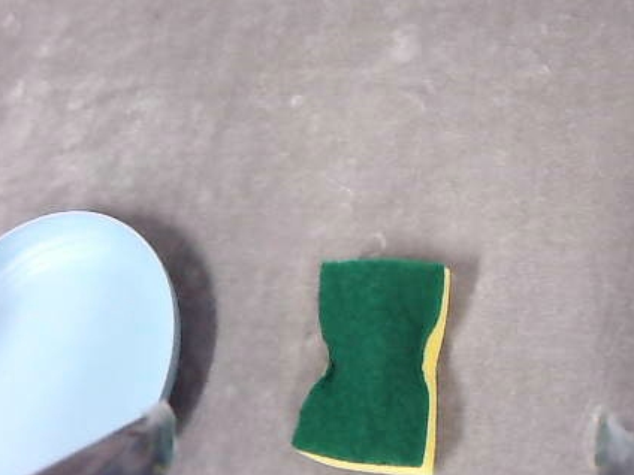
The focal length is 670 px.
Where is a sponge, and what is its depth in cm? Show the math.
Position in the image: (368, 414)
Edges: (361, 470), (382, 259)
Size in the image = sqrt((382 - 361)^2 + (470 - 259)^2) = 212 px
Real size ≈ 10.6 cm
Distance from the camera = focal length * real size / size in the image = 670 * 10.6 / 212 = 33.5 cm
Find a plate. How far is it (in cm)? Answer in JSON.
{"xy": [47, 347], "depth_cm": 42.6}
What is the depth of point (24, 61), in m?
0.531
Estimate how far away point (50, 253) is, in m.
0.443
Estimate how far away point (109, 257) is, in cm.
42.2
